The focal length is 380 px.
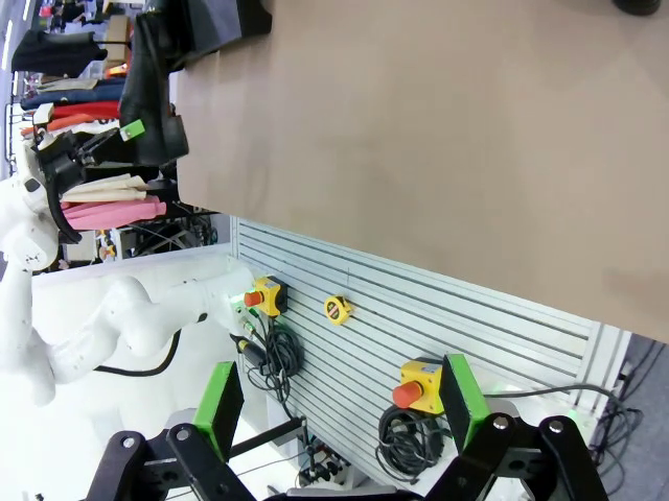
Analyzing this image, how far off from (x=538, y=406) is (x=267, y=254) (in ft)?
2.471

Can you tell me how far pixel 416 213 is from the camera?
0.458 meters

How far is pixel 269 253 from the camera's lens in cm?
99.3

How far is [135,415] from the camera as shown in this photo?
1.853 meters

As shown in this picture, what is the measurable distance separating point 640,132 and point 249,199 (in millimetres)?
680

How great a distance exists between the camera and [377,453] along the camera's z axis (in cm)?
75.3

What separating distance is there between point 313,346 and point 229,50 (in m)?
0.725

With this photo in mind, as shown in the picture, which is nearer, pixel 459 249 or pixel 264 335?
pixel 459 249

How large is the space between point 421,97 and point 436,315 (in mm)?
365

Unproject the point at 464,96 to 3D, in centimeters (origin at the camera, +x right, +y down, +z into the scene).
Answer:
(14.4, -17.9, 37.5)

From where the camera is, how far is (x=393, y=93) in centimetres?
44.7

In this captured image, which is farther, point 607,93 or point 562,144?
point 562,144

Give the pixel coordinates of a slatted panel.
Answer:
(451, 314)

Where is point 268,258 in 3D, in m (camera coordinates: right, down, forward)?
(-0.177, 0.000, 1.003)

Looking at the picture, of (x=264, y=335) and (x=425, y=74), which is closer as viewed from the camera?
(x=425, y=74)

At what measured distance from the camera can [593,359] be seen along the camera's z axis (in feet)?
1.391

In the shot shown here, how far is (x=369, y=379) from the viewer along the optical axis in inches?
30.80

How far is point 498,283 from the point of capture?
391mm
